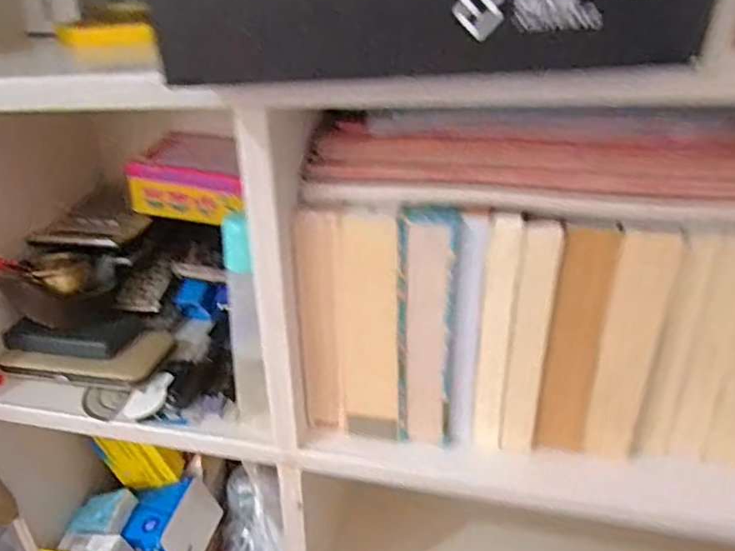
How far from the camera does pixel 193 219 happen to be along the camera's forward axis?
1.956ft

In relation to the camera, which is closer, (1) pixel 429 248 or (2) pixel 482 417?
(1) pixel 429 248

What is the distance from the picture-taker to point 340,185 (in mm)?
419

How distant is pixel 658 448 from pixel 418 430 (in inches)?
6.28

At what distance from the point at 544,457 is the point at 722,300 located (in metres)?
0.151

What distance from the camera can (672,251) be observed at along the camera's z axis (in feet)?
1.281

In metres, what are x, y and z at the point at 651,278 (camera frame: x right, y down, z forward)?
(0.161, 0.004, 0.398)

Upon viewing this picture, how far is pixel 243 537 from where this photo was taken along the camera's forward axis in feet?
2.204

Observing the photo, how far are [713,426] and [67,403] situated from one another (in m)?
0.483

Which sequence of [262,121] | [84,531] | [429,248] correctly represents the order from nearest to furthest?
[262,121], [429,248], [84,531]

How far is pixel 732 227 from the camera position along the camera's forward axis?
1.256 ft

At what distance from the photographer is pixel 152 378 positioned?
0.520m

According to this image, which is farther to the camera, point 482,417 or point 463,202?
point 482,417

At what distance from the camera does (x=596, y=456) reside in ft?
1.504

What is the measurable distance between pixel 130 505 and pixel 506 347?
46.7 centimetres

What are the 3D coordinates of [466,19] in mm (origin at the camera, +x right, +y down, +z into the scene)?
(36, -100, 269)

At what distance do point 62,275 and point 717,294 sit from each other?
1.610 feet

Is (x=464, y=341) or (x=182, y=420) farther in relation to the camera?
(x=182, y=420)

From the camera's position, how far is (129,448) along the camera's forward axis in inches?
26.12

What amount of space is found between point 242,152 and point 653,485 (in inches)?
14.14

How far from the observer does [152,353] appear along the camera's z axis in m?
0.533

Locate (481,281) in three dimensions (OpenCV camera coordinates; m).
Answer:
(0.067, 0.005, 0.406)

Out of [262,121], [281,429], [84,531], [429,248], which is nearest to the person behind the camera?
[262,121]
